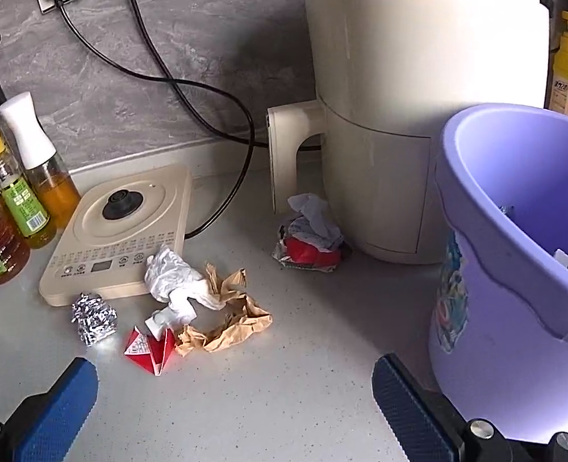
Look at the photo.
- camera range to the spot at (366,282) (cm): 31.0
- the spot at (26,45) range from camera (cm): 33.5
- closer to viewer the spot at (489,228) vs the spot at (92,133): spot at (489,228)
- the spot at (295,362) depth estimate (cm): 25.6
- Euclidean distance the spot at (26,45) to the spot at (16,257) (cm): 30.4
